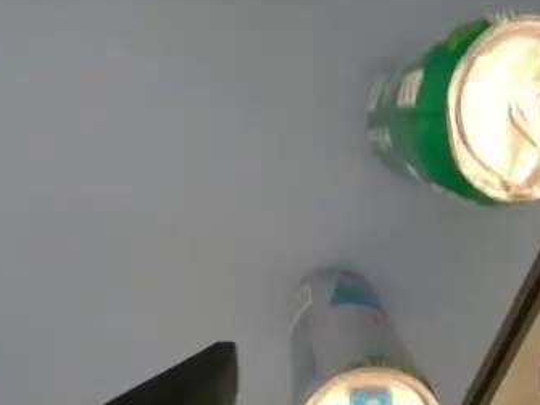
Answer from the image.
Tell me whether the can seen at (484,115) is left or right of the end effector. Right.
Tell me how far into the scene the can seen at (484,115) sits, measured from the camera. (Unit: inches) 6.5 in.
In the picture from the camera on the wrist, what's the up/down difference between the can seen at (484,115) and the gripper's direction line? (Unit: inches) 1.8 in up.
